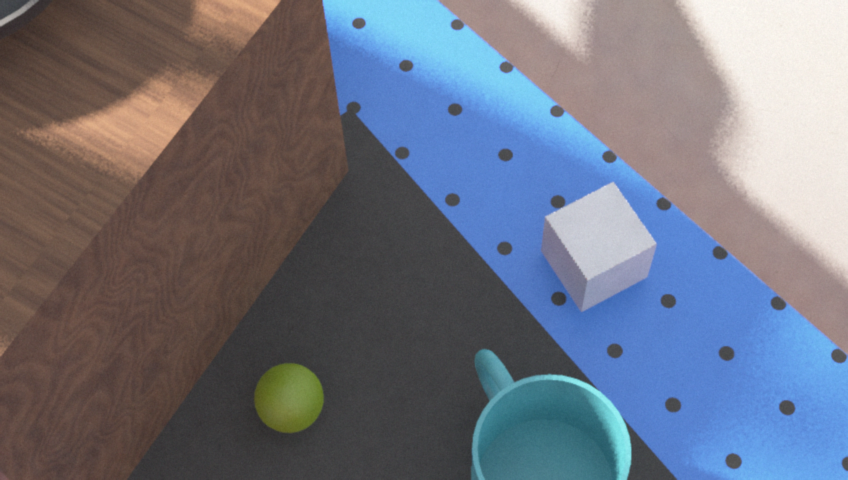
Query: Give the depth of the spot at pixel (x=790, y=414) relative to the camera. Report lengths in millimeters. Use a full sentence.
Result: The distance from the camera to the spot at pixel (x=790, y=414) is 880 mm.
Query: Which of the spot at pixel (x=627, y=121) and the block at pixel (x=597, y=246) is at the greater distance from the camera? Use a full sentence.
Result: Comparing the spot at pixel (x=627, y=121) with the block at pixel (x=597, y=246), the object at greater depth is the spot at pixel (x=627, y=121).
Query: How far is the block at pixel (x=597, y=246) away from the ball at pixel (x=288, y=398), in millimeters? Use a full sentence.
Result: The Euclidean distance from the block at pixel (x=597, y=246) to the ball at pixel (x=288, y=398) measures 214 mm.
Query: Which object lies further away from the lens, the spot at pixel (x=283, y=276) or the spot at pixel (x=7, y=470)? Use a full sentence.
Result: Of the two, the spot at pixel (x=283, y=276) and the spot at pixel (x=7, y=470), the farther is the spot at pixel (x=283, y=276).
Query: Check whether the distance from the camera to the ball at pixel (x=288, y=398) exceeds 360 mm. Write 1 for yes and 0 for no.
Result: 1
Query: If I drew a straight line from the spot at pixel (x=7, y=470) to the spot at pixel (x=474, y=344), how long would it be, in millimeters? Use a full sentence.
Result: Measured point to point, the spot at pixel (x=7, y=470) and the spot at pixel (x=474, y=344) are 314 mm apart.
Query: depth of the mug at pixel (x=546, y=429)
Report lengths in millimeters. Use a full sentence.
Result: Measured from the camera, the mug at pixel (x=546, y=429) is 875 mm away.
